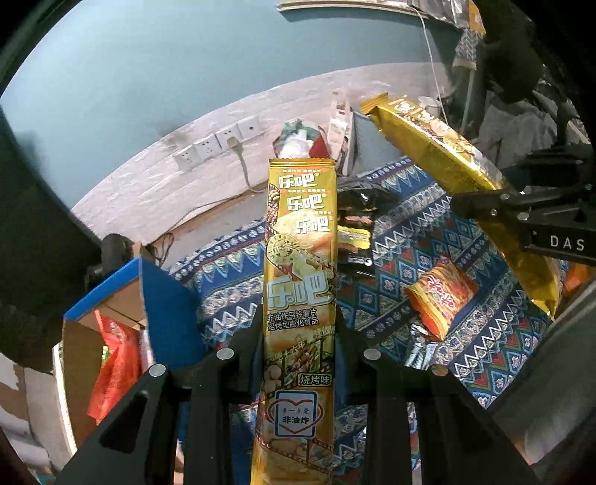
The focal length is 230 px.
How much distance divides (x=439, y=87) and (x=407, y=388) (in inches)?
57.76

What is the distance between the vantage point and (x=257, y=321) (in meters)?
0.102

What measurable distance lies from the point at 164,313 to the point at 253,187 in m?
0.800

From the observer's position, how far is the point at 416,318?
25.1 centimetres

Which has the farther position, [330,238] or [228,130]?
[228,130]

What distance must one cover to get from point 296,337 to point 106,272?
86.4 cm

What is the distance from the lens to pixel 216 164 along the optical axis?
78.5 centimetres

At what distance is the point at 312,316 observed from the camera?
0.097 meters

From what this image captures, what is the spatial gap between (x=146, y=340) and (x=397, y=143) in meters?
0.326

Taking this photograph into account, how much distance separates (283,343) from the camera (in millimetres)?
93

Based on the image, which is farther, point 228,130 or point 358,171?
point 358,171

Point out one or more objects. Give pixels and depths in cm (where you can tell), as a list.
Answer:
- red bag (115, 369)
- patterned blue cloth (409, 268): 29.1 cm
- open blue cardboard box (163, 309): 21.2 cm

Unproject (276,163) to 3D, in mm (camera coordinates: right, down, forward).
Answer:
(-12, -53, 130)

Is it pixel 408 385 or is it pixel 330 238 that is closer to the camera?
pixel 408 385

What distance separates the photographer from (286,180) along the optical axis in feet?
0.410

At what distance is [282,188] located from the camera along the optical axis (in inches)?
4.84

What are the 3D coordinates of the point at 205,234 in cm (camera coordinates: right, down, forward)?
(-37.6, -7.1, 88.7)

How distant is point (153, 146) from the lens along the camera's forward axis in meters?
0.611
